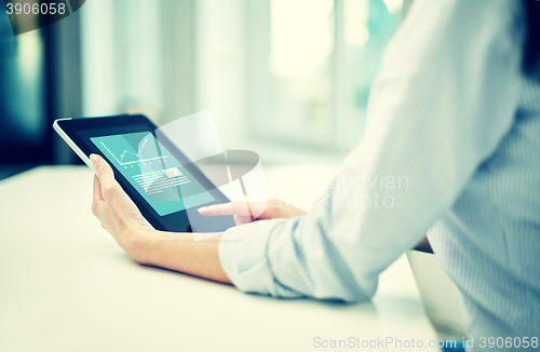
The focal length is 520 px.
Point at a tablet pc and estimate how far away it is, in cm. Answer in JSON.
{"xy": [148, 171], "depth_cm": 69.1}
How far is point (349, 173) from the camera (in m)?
0.520
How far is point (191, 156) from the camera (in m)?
0.764
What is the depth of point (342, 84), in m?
0.799
